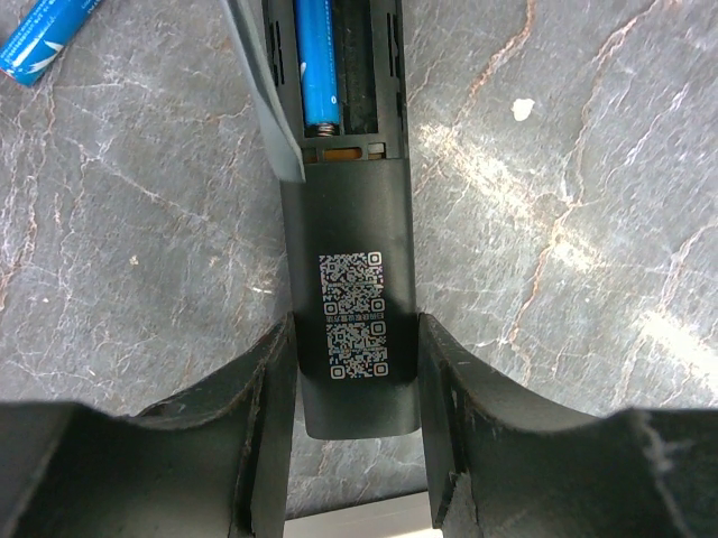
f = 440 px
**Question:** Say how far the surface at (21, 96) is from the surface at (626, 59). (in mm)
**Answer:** 188

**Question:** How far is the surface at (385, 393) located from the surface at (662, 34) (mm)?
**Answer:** 143

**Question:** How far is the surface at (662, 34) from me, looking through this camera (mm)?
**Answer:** 137

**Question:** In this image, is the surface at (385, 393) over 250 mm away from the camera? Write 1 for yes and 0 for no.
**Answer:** 0

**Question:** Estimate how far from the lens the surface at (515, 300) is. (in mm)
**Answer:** 154

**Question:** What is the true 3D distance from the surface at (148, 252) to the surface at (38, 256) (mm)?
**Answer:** 36

